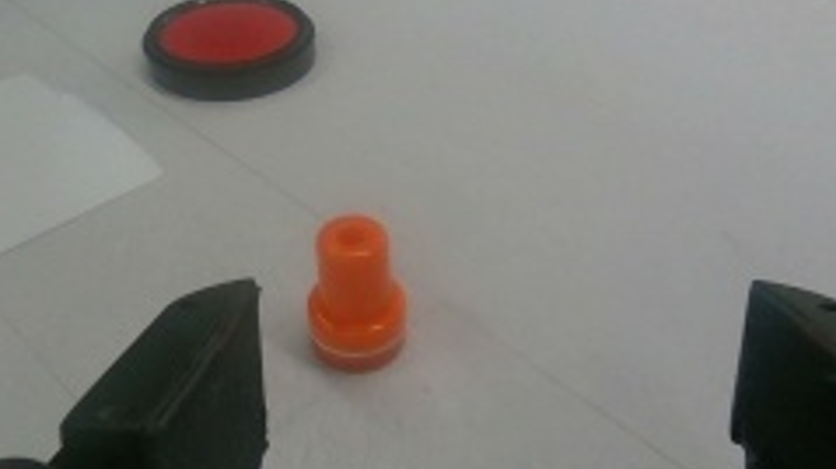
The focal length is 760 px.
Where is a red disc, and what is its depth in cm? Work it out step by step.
Position in the image: (225, 33)
Opposite edges: (162, 33), (295, 33)
Span in the image = 295 - 162 = 133 px
Real span ~ 5.4 cm
Distance from the camera = focal length * real span / span in the image = 760 * 5.4 / 133 = 30.9 cm
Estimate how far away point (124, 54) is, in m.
0.320
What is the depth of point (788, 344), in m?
0.086
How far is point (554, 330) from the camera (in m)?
0.215
